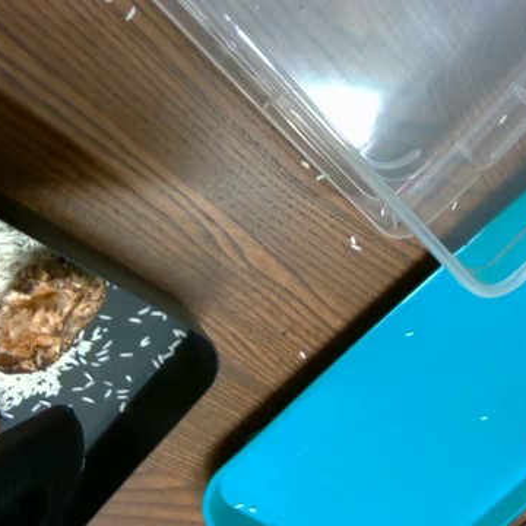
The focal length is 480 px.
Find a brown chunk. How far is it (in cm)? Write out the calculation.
Position in the image: (47, 309)
Edge pixels: (0, 370), (76, 267)
Span in pixels = √((76 - 0)² + (370 - 267)²) = 128 px
Actual span ≈ 6.3 cm
Distance from the camera = focal length · actual span / span in pixels = 480 · 6.3 / 128 = 23.6 cm
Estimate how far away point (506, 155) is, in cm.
29.7
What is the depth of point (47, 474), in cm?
8.3
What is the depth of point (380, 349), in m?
0.326
